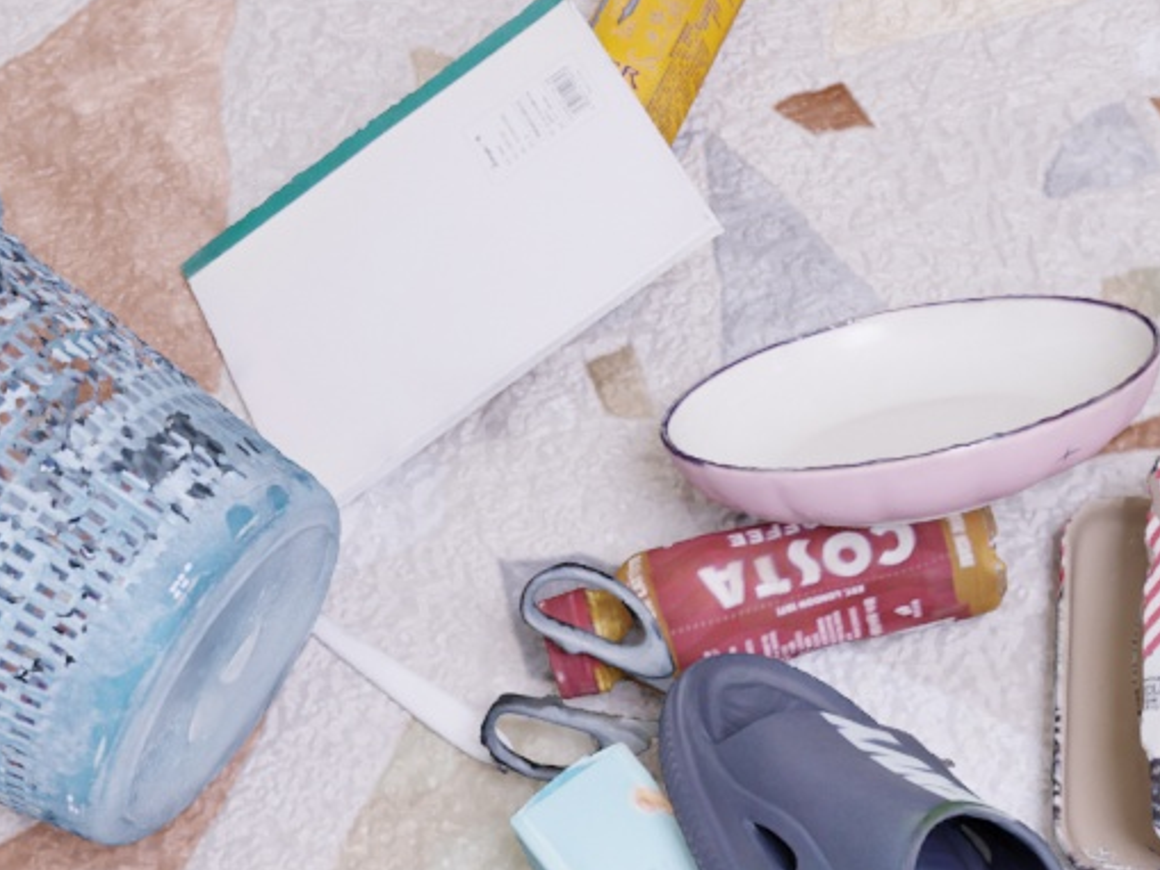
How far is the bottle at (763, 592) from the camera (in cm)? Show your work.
Edges: (537, 637), (997, 548)
Physical span ≈ 17.9 cm
Span in pixels = √((997 − 537)² + (637 − 548)²) = 469 px
Focal length ≈ 2090 px
Depth = focal length × physical span / span in pixels = 2090 × 17.9 / 469 = 79.8 cm
